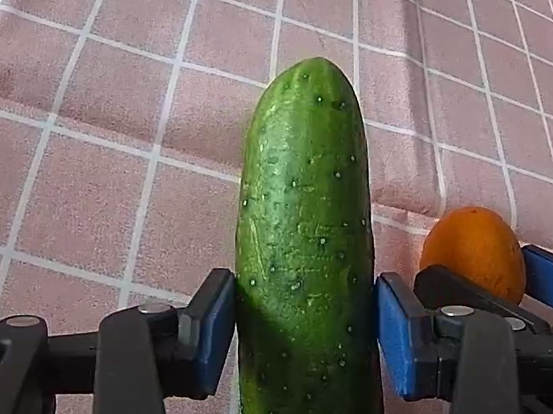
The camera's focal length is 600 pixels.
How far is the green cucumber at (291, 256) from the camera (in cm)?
14.5
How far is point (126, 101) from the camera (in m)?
0.211
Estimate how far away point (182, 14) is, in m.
0.246
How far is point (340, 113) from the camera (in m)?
0.158
